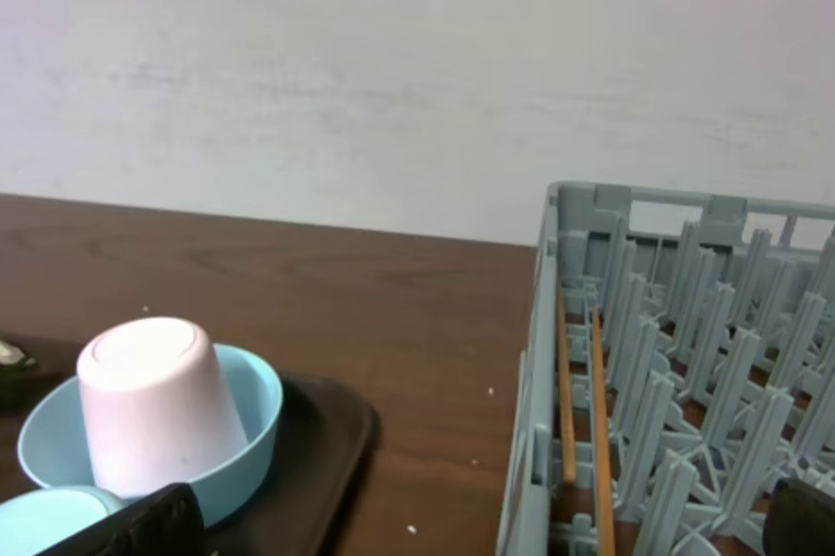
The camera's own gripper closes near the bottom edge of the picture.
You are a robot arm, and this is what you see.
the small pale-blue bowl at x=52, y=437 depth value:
0.278 m
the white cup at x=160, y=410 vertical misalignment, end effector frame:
0.069 m down
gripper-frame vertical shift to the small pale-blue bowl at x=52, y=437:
0.096 m down
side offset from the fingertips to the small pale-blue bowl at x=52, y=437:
0.203 m left
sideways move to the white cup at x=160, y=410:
0.136 m left
